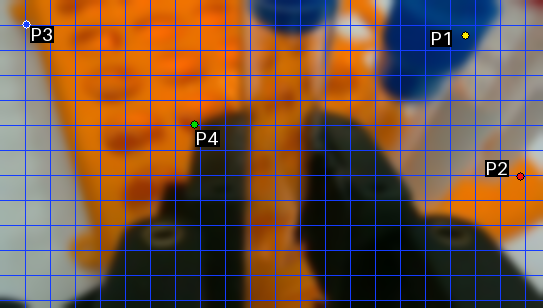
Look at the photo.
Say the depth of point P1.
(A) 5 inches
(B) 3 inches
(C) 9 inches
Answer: B
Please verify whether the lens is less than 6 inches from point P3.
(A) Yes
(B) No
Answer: B
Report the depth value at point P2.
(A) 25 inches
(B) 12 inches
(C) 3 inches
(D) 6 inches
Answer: D
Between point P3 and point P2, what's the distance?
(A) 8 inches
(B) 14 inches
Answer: A
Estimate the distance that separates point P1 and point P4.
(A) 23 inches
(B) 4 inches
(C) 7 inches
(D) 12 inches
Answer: B
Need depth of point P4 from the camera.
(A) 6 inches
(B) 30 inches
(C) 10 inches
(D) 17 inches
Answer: A
